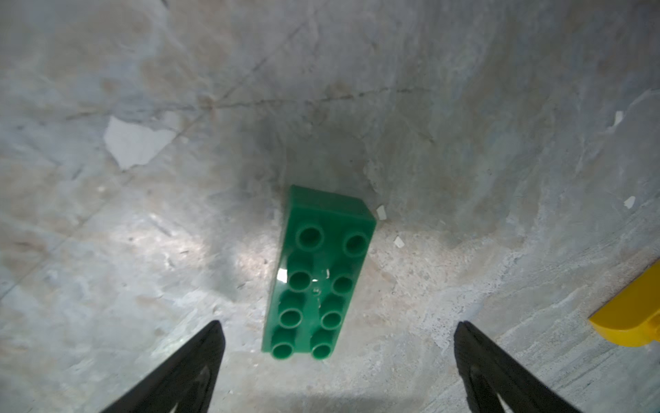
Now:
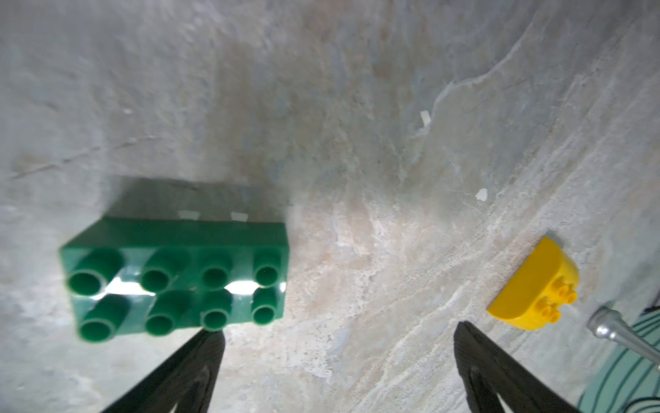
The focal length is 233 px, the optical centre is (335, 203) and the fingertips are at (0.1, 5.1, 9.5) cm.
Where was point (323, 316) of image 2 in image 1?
[467, 286]
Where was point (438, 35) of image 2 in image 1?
[656, 44]
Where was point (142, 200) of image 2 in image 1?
[393, 142]
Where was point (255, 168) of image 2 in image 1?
[479, 133]
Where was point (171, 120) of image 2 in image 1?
[443, 77]
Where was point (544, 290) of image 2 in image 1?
[658, 309]
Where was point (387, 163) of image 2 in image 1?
[572, 153]
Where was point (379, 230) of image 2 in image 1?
[540, 215]
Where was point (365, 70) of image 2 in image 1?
[592, 63]
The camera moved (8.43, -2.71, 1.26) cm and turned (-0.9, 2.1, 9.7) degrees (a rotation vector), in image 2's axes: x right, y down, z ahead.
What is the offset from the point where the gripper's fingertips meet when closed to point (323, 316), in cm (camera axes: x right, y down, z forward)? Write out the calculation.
Same point in image 1: (467, 286)
Lens distortion: small
Corrected for the turn = (467, 286) rotated by (0.9, -2.1, -9.7) degrees = (467, 258)
Parallax in x = 467 - 323 = 144 px
Pixels from centre = 467 - 335 = 132 px
Depth = (focal length · move right - pixels from centre · move ahead) / parallax = (233 · 8.43 - 132 · 1.26) / 144 = (1964.19 - 166.32) / 144 = 1797.87 / 144 = 12.5 cm
Right of the camera ≈ -0.7 cm
Down from the camera ≈ 5.6 cm
Offset = (right, down, depth) - fingertips = (-0.7, 5.6, 12.5) - (0.1, 5.1, 9.5) = (-0.8, 0.5, 3.0) cm
Is that point where the fingertips would close? no
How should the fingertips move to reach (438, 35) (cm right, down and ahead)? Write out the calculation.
Same point in image 1: (656, 44)
Lens distortion: small
Corrected for the turn = (656, 44) rotated by (0.9, -2.1, -9.7) degrees = (606, -4)
Parallax in x = 606 - 438 = 168 px
Pixels from centre = 606 - 335 = 271 px
Depth = (focal length · move right - pixels from centre · move ahead) / parallax = (233 · 8.43 - 271 · 1.26) / 168 = (1964.19 - 341.46) / 168 = 1622.73 / 168 = 9.7 cm
Right of the camera ≈ 4.2 cm
Down from the camera ≈ -6.5 cm
Offset = (right, down, depth) - fingertips = (4.2, -6.5, 9.7) - (0.1, 5.1, 9.5) = (4.1, -11.6, 0.2) cm
Is that point where the fingertips would close? no
